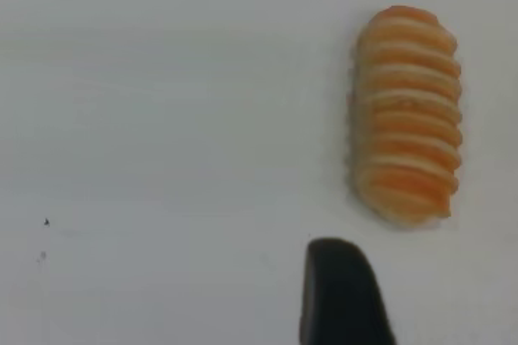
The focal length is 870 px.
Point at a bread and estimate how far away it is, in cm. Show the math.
Location: (409, 70)
Edge pixels: (353, 116), (460, 116)
Apparent span = 460 − 353 = 107 px
Physical span ≈ 6.2 cm
Depth = focal length × physical span / apparent span = 870 × 6.2 / 107 = 50.4 cm
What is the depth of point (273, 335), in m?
0.484
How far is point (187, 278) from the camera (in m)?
0.499
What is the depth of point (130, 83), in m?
0.564
